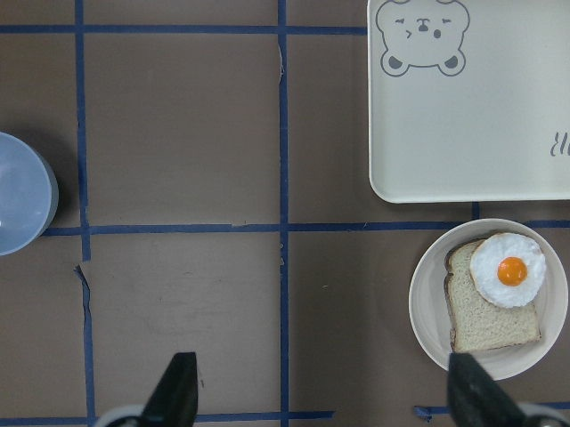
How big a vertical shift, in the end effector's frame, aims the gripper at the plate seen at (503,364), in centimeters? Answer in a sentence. You need 16.5cm down.
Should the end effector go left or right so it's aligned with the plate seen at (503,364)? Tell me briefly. Looks like right.
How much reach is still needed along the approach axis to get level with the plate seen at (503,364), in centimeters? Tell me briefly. Around 33.2cm to go.
